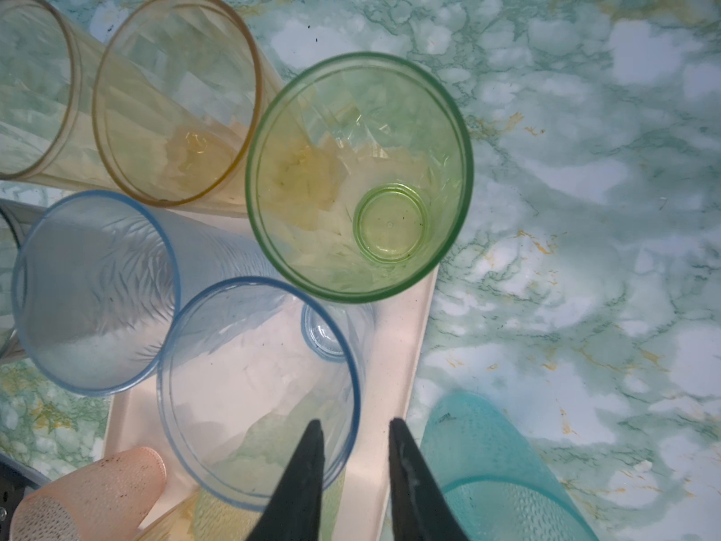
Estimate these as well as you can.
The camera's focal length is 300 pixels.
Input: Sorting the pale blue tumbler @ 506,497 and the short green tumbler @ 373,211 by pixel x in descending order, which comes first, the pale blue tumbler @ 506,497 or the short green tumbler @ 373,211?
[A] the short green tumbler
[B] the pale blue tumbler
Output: B
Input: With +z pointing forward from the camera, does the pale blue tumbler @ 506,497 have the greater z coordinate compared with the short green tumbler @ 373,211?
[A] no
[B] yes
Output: A
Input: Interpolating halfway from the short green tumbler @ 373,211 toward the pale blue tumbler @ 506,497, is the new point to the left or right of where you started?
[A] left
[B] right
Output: B
